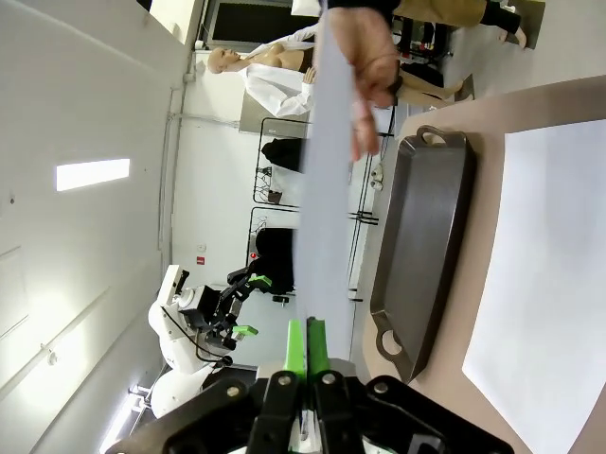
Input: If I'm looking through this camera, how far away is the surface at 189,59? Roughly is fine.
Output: 393 centimeters
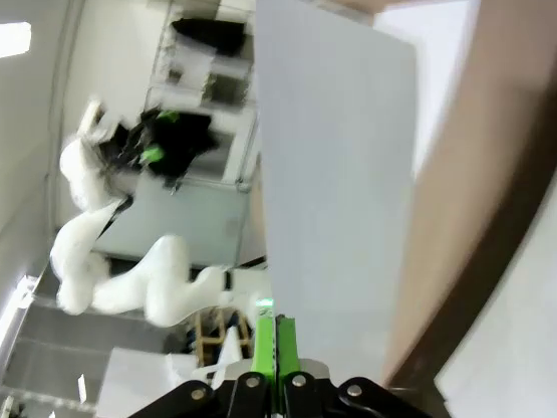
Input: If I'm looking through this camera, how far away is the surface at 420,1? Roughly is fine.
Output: 40 centimeters
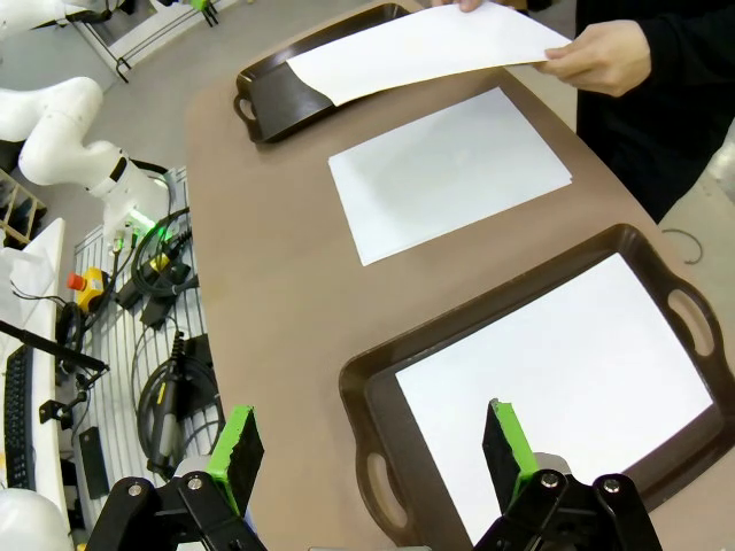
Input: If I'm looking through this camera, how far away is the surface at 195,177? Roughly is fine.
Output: 72 centimeters
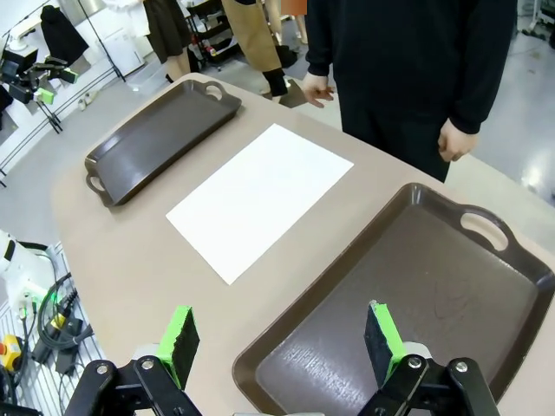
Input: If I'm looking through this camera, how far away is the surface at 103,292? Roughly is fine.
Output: 51 centimeters
